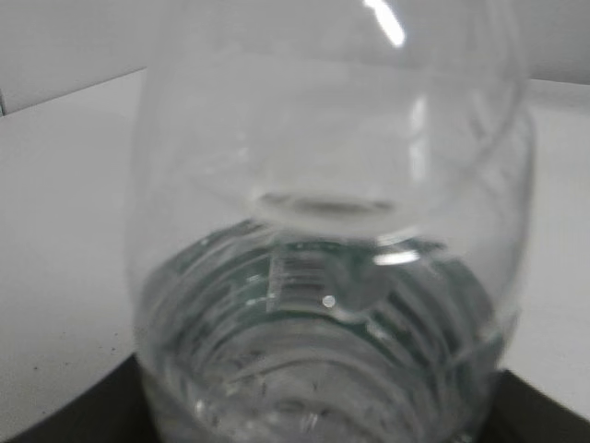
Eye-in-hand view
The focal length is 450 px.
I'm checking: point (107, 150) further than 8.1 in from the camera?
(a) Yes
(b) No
(a) Yes
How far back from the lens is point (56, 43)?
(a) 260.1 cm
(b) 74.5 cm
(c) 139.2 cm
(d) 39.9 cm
(d) 39.9 cm
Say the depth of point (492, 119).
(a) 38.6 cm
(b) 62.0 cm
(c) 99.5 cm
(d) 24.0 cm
(a) 38.6 cm
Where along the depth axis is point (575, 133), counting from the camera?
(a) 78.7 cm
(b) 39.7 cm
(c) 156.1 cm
(b) 39.7 cm
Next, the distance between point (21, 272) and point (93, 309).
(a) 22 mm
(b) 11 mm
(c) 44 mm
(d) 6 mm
(c) 44 mm
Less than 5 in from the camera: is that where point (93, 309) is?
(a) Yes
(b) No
(b) No
